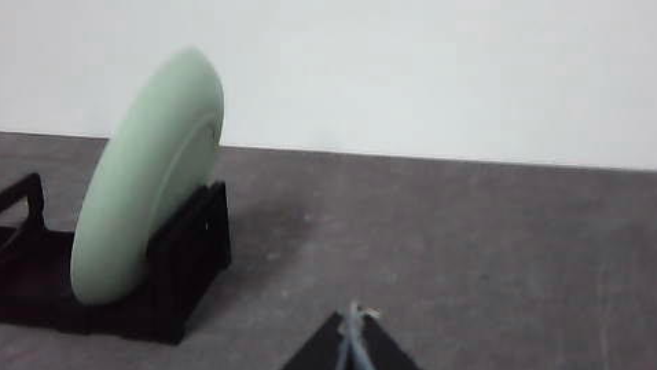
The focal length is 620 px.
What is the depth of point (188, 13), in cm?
74.2
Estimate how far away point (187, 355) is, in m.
0.429
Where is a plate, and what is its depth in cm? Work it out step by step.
Location: (161, 153)
Edges: (75, 295), (214, 71)
Apparent span = √((214 − 75)² + (295 − 71)²) = 264 px
Actual span ≈ 17.6 cm
Depth = focal length × actual span / apparent span = 620 × 17.6 / 264 = 41.3 cm
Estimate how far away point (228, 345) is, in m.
0.440
